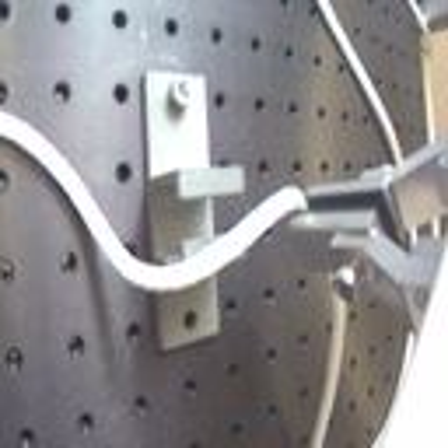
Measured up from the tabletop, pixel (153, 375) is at 0.000 m.
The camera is 0.137 m above the tabletop.
